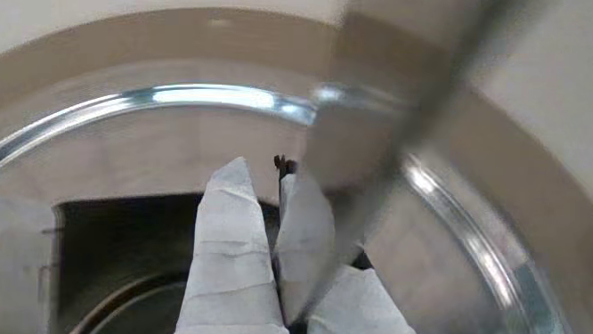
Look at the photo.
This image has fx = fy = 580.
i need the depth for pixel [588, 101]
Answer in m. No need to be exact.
That's 0.24 metres.

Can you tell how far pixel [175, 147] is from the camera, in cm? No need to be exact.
21 centimetres.

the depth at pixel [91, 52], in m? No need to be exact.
It's 0.22 metres away.

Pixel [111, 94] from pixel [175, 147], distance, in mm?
That's roughly 32 millimetres.

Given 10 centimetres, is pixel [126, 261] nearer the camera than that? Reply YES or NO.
NO.

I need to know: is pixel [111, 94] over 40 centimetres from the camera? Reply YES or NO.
NO.

